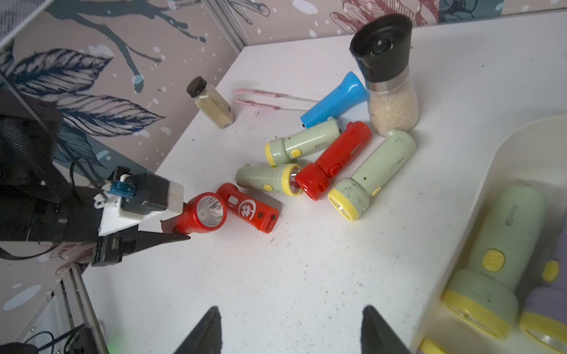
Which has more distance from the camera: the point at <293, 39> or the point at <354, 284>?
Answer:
point at <293, 39>
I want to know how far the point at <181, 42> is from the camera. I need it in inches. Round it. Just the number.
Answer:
26
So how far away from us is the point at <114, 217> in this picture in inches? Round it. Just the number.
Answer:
10
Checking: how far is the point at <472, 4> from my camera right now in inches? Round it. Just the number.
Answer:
15
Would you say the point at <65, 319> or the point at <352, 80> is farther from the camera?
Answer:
point at <65, 319>
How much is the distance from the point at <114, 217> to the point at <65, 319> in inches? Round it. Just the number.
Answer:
18
